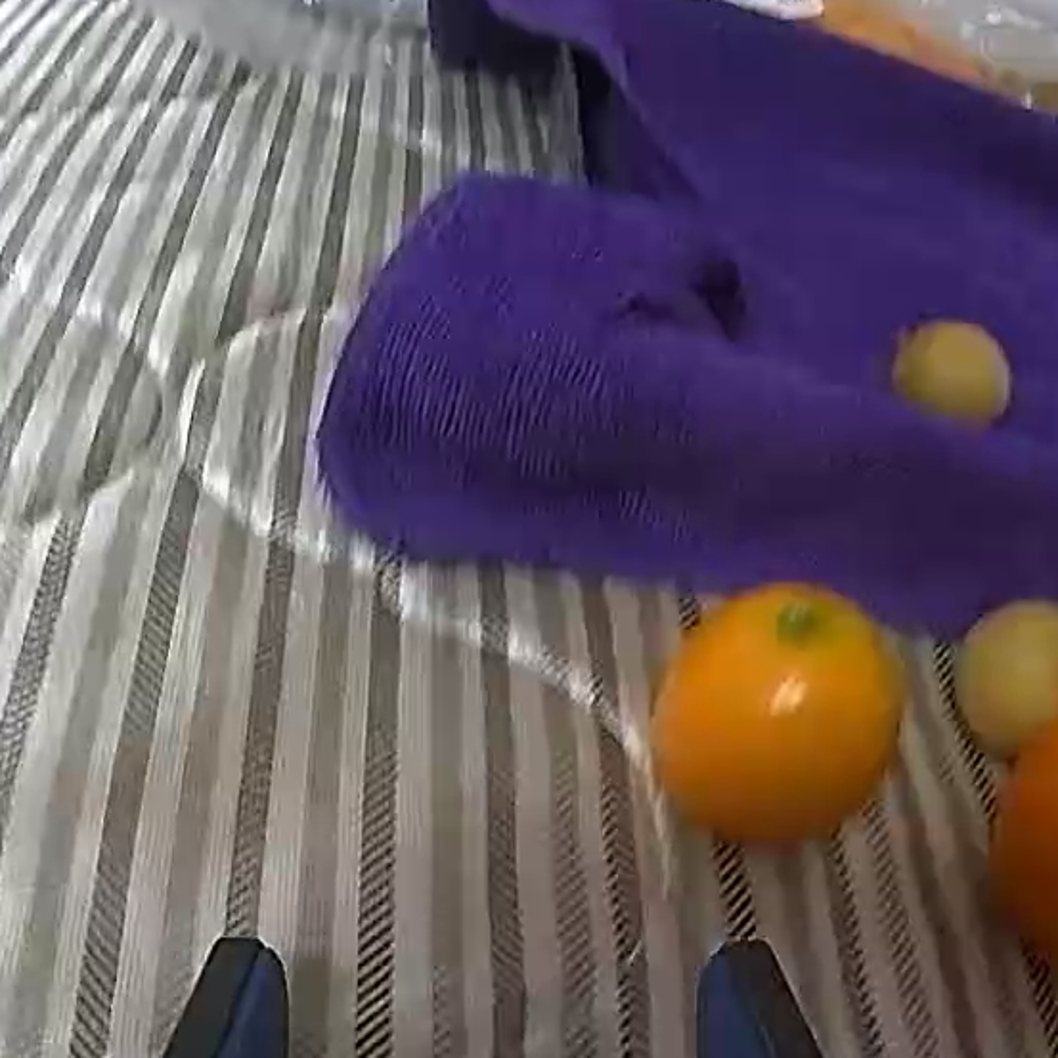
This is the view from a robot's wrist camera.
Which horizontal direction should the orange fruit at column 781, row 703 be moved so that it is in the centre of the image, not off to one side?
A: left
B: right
A: left
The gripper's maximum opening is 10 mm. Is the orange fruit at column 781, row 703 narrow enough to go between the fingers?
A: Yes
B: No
B: No
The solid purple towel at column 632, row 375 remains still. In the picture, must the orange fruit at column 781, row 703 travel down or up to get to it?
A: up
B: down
A: up
